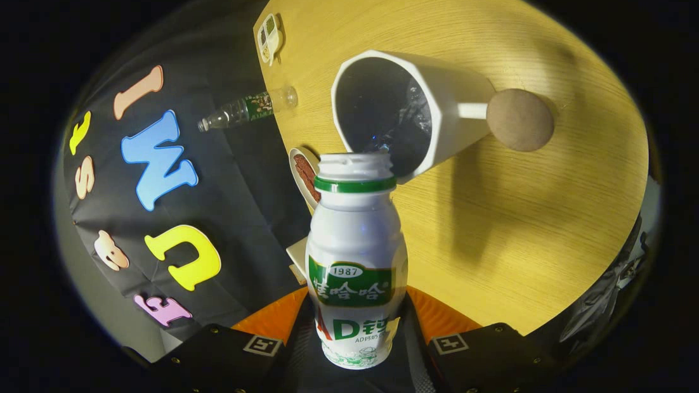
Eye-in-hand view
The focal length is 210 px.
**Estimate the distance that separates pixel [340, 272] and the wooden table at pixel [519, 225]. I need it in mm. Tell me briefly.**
roughly 161 mm

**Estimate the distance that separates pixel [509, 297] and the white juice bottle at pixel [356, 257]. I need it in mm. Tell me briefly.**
roughly 226 mm

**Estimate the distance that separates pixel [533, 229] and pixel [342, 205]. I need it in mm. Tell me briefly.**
roughly 166 mm

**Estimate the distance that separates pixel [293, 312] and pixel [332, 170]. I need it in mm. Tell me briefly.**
roughly 91 mm

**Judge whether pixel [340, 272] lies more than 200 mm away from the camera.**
no

